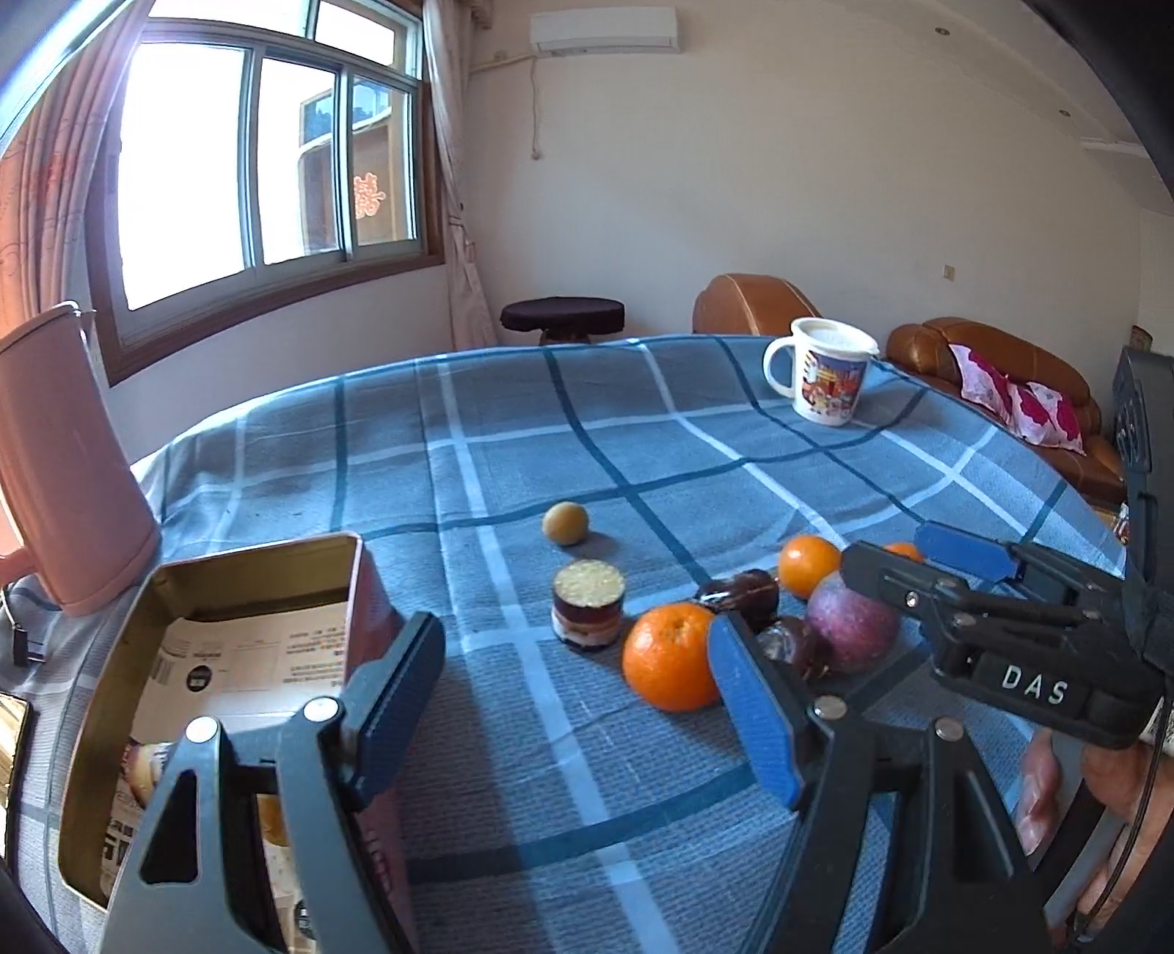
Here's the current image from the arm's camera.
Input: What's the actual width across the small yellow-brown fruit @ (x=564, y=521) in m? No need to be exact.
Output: 0.03 metres
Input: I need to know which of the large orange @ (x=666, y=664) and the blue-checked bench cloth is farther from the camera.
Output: The large orange
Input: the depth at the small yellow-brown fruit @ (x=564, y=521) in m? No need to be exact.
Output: 0.26 metres
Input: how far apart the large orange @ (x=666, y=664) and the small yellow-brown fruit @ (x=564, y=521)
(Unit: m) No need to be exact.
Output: 0.12 metres
